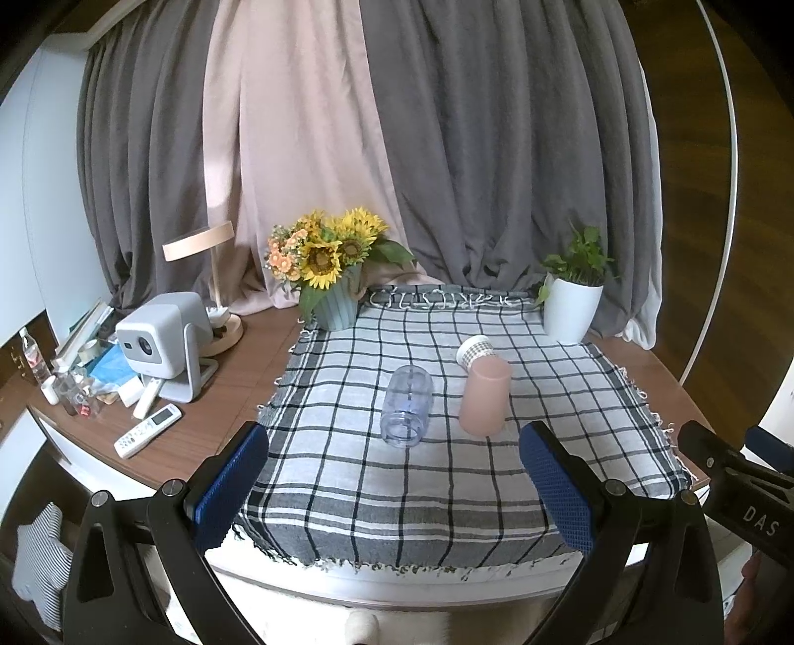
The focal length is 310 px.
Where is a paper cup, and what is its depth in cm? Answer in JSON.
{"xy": [478, 346], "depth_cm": 53.2}
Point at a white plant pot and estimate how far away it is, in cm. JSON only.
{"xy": [569, 307], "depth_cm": 59.3}
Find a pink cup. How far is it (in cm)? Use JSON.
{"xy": [486, 393], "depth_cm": 39.9}
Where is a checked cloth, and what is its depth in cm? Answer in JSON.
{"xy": [335, 493], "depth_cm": 35.6}
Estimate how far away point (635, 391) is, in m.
0.473
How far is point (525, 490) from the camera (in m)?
0.342
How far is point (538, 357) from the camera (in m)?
0.600
